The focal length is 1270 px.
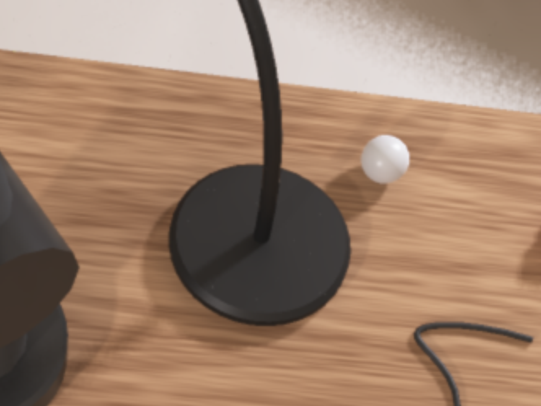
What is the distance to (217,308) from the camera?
97.6cm

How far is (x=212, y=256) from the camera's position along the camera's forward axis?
994mm

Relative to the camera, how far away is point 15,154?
1.04 meters

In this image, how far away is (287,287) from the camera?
0.99 metres

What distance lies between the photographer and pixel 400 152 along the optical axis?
1.05 metres

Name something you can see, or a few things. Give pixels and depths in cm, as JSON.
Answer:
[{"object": "ball", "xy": [385, 158], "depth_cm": 104.7}]

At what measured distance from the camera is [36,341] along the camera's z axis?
0.92 meters

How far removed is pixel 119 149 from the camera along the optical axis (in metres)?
1.06

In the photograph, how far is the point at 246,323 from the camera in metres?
0.98
